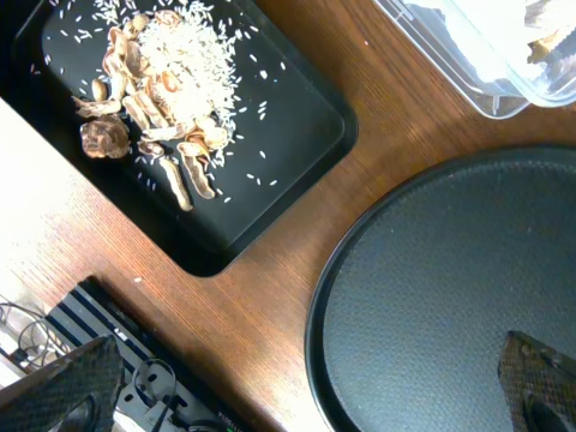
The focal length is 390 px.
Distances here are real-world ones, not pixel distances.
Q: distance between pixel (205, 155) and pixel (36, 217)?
Roughly 177 mm
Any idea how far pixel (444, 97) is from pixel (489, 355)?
Roughly 237 mm
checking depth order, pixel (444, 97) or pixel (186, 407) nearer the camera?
Pixel (444, 97)
